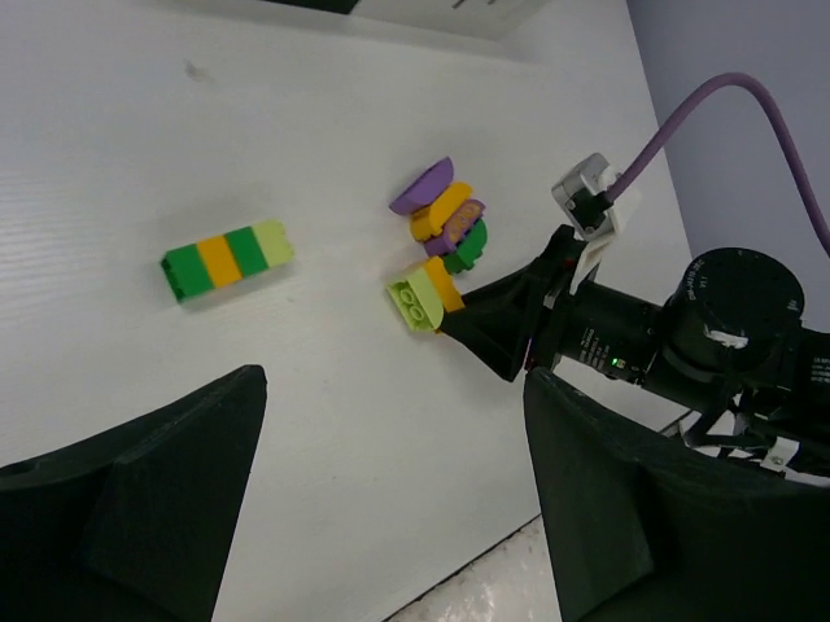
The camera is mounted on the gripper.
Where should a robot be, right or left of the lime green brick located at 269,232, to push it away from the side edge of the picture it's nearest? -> Left.
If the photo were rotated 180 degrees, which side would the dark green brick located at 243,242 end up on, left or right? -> Right.
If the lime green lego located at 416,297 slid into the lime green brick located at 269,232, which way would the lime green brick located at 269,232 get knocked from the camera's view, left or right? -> Left.
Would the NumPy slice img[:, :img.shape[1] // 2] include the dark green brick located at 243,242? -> Yes.
